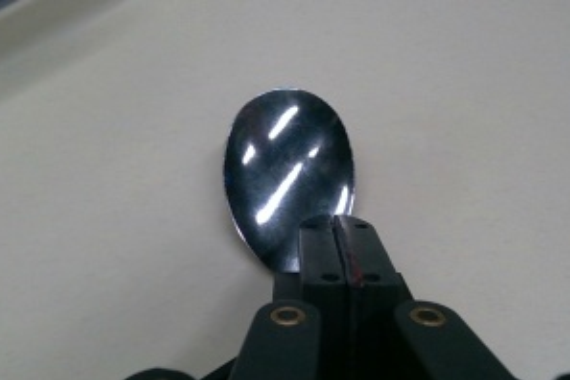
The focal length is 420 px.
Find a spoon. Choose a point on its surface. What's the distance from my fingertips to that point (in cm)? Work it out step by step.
Where the fingertips would meet: pixel (327, 258), depth: about 11.4 cm
Spoon: pixel (286, 158), depth: about 10.3 cm
Ahead = object depth - fingertip depth = 10.3 - 11.4 = -1.1 cm
Right of the fingertips: about -1.1 cm
Down from the fingertips: about -2.5 cm
Straight-line distance = sqrt(ahead^2 + right^2 + down^2) = sqrt((-1.1)^2 + (-1.1)^2 + (-2.5)^2) = 2.9 cm
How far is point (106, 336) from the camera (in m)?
0.108
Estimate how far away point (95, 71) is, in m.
0.144
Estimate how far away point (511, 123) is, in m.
0.143
